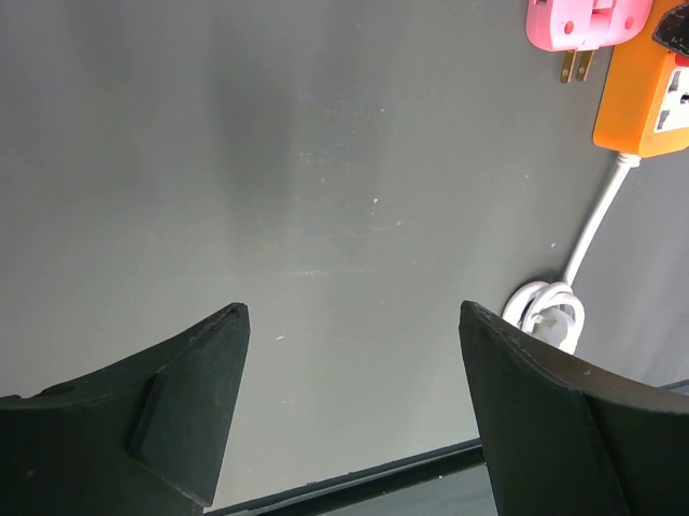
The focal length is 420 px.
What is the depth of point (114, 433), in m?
0.067
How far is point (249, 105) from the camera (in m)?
0.173
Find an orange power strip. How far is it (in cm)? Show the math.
Pixel: (642, 120)
Edges: (641, 31), (641, 156)
Apparent size = 156 - 31 = 125 px
Actual size ~ 6.3 cm
Depth = focal length * actual size / apparent size = 420 * 6.3 / 125 = 21.2 cm
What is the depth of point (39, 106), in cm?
14.7
